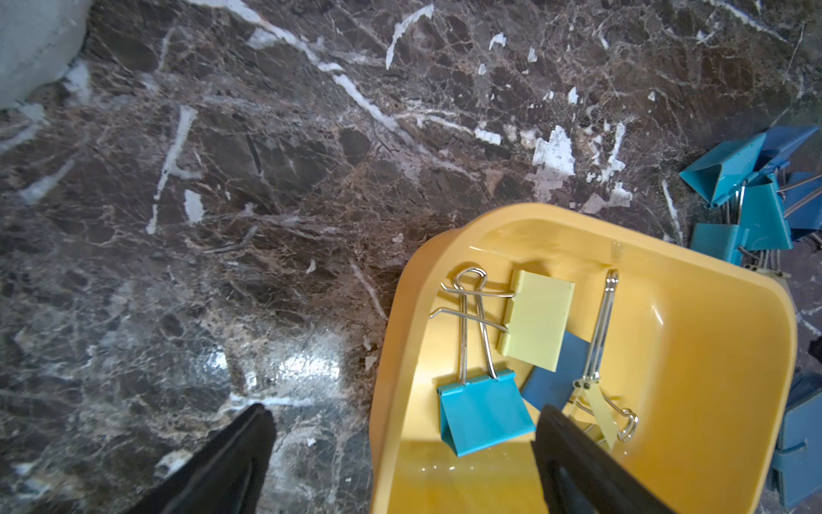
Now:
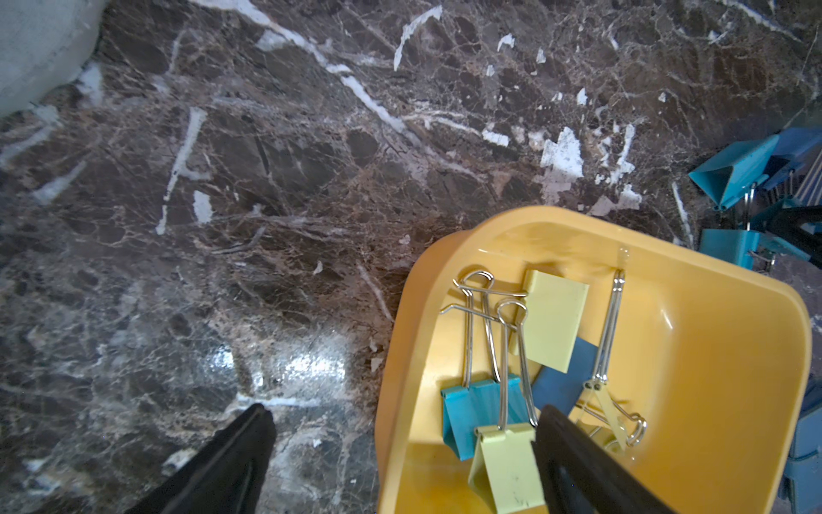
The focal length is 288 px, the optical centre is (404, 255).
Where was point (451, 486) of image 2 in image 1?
[447, 483]
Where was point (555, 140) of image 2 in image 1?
[547, 139]
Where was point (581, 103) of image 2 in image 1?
[572, 102]
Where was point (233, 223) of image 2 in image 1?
[225, 222]
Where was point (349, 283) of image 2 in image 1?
[342, 281]
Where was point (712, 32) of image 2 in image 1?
[700, 32]
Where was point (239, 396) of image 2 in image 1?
[232, 396]
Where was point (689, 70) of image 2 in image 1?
[677, 69]
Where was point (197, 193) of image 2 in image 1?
[187, 192]
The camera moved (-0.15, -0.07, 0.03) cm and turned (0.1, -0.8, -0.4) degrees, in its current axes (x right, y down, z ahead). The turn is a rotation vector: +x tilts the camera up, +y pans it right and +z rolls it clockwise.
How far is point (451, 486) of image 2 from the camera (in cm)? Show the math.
Match in image 1: (447, 483)
Lens distortion: small, but non-square pixels can throw off triangulation
Depth ≈ 16.8 cm
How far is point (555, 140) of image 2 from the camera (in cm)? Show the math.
Match in image 1: (547, 139)
Lens distortion: small
Without the rotation = (547, 139) rotated by (-0.1, 0.8, 0.4) degrees = (553, 140)
Shift in x = 553 - 555 = -2 px, too small to triangulate
Depth ≈ 18.1 cm
